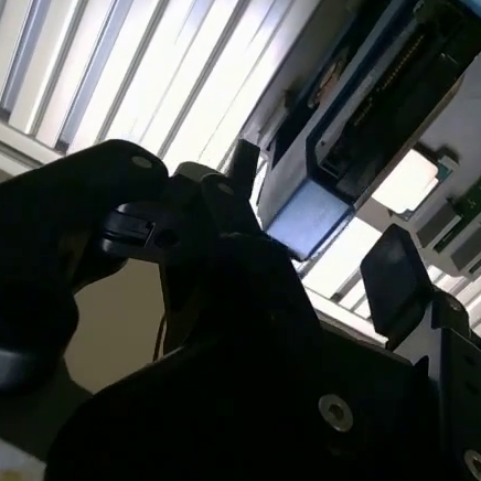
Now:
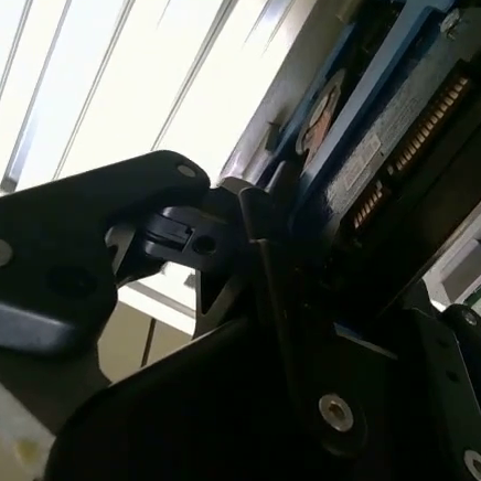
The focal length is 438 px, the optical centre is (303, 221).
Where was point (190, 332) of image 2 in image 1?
hidden
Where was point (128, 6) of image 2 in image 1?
out of view
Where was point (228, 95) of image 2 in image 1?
[245, 72]
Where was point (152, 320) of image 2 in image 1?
hidden
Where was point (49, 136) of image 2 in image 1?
[93, 101]
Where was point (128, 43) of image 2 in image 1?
[165, 26]
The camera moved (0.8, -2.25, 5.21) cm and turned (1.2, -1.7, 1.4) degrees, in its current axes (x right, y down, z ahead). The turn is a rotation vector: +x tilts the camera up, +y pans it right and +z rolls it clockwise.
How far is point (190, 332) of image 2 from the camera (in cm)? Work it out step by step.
Match in image 1: hidden, so can't triangulate
Depth by eye ≈ 29.8 cm
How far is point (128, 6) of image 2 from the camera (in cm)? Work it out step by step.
Match in image 1: out of view, so can't triangulate
Depth by eye ≈ 20.3 cm
